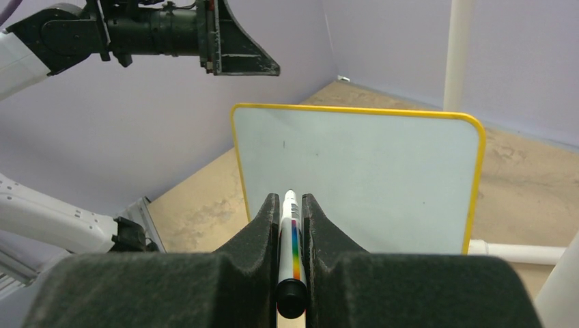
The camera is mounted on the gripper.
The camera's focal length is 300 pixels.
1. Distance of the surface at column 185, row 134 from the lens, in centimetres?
81.1 centimetres.
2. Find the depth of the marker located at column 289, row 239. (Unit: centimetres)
11.2 centimetres.
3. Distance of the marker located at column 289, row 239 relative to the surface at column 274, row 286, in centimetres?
2.2 centimetres.
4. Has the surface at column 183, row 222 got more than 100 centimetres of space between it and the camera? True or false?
False.
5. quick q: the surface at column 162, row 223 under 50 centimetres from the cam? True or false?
False.
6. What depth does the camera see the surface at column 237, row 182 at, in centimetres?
75.8 centimetres.
